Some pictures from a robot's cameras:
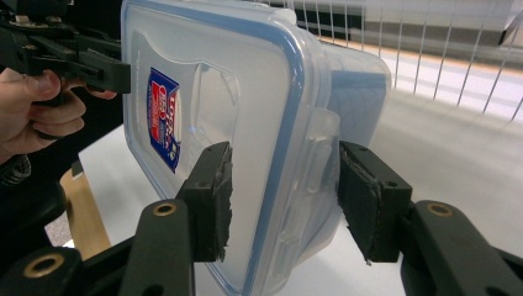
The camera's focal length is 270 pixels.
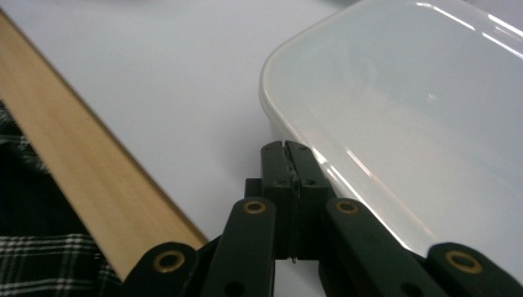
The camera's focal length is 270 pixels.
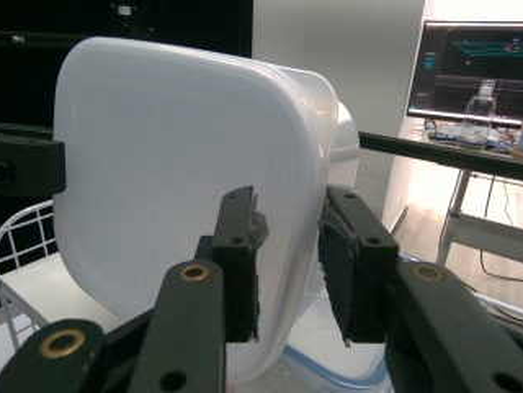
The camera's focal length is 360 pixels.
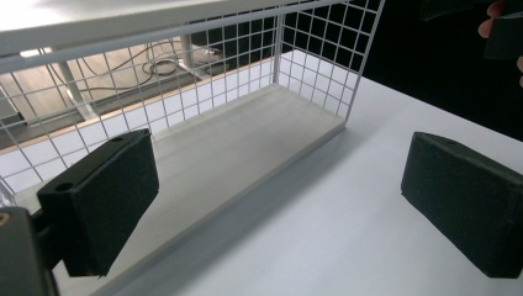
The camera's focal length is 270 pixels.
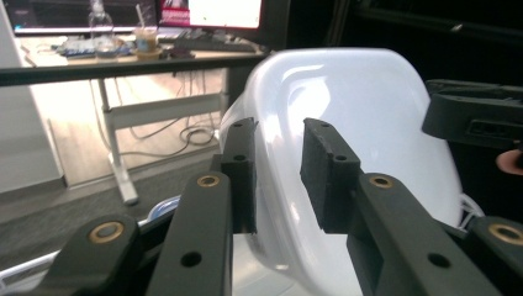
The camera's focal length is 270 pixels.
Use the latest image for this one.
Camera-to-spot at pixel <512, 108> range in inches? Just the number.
5.3
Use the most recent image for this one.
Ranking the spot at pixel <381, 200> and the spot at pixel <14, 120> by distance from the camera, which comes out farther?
spot at pixel <14, 120>
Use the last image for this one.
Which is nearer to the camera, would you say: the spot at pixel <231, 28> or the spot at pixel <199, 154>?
spot at pixel <231, 28>
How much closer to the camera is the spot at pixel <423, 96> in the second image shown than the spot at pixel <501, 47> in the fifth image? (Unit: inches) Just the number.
25.6
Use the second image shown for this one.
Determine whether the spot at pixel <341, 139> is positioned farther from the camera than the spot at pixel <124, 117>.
No
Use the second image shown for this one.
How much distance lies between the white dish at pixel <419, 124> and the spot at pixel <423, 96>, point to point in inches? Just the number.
0.9
